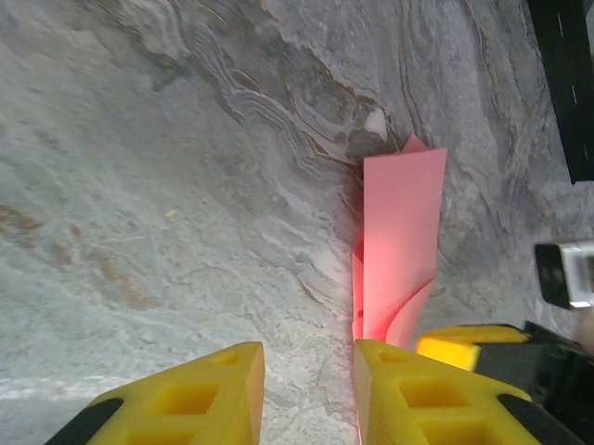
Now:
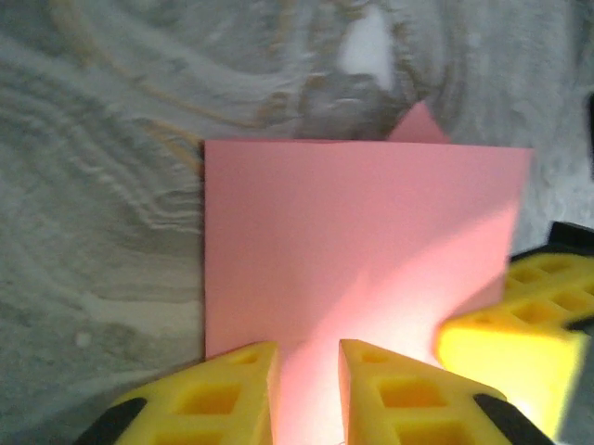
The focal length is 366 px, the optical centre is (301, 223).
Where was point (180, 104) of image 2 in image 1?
[313, 128]
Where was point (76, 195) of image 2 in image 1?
[284, 148]
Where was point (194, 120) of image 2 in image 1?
[316, 134]
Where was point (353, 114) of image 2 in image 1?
[369, 147]
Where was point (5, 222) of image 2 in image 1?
[268, 150]
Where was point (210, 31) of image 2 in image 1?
[323, 109]
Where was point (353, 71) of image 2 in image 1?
[369, 130]
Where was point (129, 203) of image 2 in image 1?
[295, 156]
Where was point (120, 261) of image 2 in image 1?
[289, 175]
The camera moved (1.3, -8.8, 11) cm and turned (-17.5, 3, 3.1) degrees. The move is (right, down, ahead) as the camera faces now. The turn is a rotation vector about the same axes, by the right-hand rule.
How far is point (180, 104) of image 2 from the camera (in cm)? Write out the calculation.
Same point in image 1: (313, 128)
Lens distortion: small
Corrected for the turn = (313, 128) rotated by (17.5, -3, -3.1) degrees = (285, -6)
Parallax in y = -6 - 104 = -110 px
Pixels from centre = -6 - 223 = -229 px
Depth = (focal length * move down - pixels from centre * move ahead) / parallax = (366 * (-8.8) - (-229) * 11) / (-110) = (-3220.8 - (-2519)) / (-110) = -701.8 / (-110) = 6.4 cm
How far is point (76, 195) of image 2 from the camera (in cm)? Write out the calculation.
Same point in image 1: (284, 148)
Lens distortion: small
Corrected for the turn = (284, 148) rotated by (17.5, -3, -3.1) degrees = (254, 21)
Parallax in x = 254 - 76 = 178 px
Pixels from centre = 254 - 301 = -47 px
Depth = (focal length * move right - pixels from centre * move ahead) / parallax = (366 * 1.3 - (-47) * 11) / 178 = (475.8 - (-517)) / 178 = 992.8 / 178 = 5.6 cm
